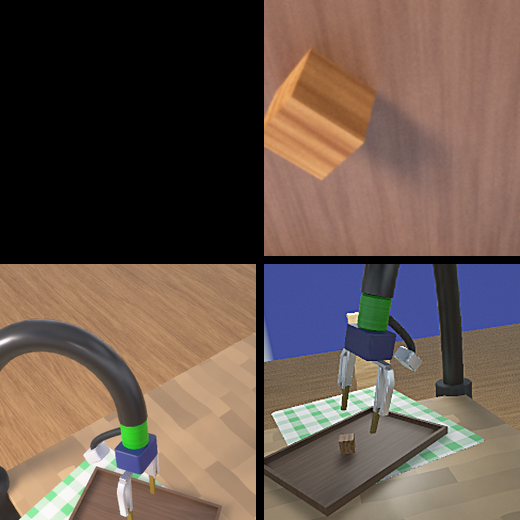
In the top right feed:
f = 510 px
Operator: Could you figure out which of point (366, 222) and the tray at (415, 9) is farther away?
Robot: Point (366, 222)
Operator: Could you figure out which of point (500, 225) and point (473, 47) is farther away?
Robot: Point (500, 225)
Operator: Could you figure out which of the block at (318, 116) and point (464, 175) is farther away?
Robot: Point (464, 175)
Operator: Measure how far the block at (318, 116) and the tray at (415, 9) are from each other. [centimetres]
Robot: 4.2 cm
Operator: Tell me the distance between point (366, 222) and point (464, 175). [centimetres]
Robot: 5.5 cm
